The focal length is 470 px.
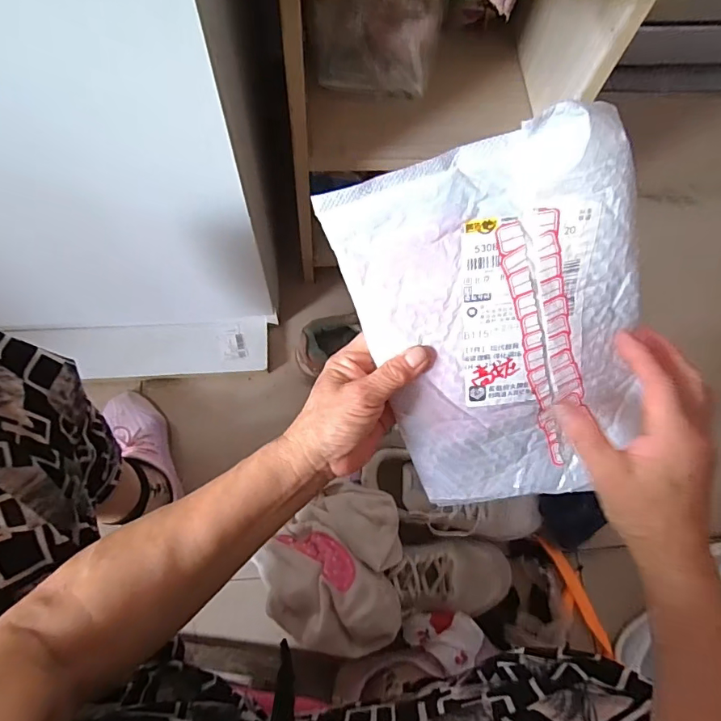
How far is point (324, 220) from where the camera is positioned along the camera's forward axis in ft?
0.927

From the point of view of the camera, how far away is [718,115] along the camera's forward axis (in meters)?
1.027

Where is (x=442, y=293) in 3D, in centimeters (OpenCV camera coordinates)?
(5.1, -4.2, 29.7)

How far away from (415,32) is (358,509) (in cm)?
53.5

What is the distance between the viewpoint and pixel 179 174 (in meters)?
0.691

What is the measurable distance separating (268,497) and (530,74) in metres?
0.570

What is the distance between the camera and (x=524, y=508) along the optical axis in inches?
24.08

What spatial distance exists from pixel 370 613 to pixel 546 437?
28.2cm

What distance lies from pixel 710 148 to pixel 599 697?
118.0cm

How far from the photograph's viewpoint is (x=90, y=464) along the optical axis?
15.21 inches

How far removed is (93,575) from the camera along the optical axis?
10.35 inches

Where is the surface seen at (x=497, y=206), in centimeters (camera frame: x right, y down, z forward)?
(8.1, -9.1, 27.9)

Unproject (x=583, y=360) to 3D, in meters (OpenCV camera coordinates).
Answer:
(0.153, 0.000, 0.324)

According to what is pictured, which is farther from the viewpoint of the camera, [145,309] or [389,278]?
[145,309]

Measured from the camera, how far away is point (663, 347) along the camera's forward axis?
0.310 meters

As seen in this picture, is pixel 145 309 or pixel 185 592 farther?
pixel 145 309

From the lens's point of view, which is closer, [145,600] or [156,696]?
[145,600]

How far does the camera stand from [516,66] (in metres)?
0.594

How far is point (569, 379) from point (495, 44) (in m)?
0.495

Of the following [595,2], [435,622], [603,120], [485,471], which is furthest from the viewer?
[435,622]

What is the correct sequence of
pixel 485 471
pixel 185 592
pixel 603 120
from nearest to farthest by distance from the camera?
pixel 603 120
pixel 185 592
pixel 485 471

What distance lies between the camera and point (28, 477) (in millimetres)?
318

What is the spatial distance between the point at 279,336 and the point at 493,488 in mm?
452
